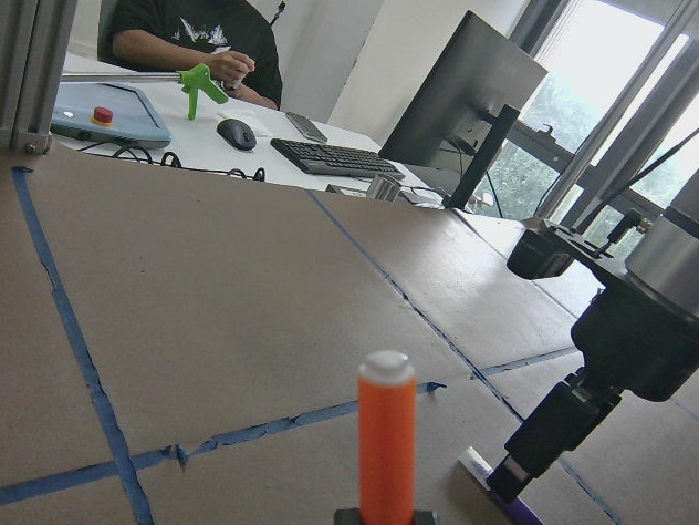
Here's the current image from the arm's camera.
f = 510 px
Say which is more distant from the camera: point (541, 332) or point (96, 397). Return JSON. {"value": "point (541, 332)"}
Say which is more distant from the camera: point (648, 387) or point (471, 96). Return JSON. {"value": "point (471, 96)"}
Say which is more distant from the camera: point (646, 78) or point (458, 58). Return JSON. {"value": "point (646, 78)"}
Say how far point (96, 397) is from point (648, 387). Use mm. Return JSON. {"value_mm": 357}
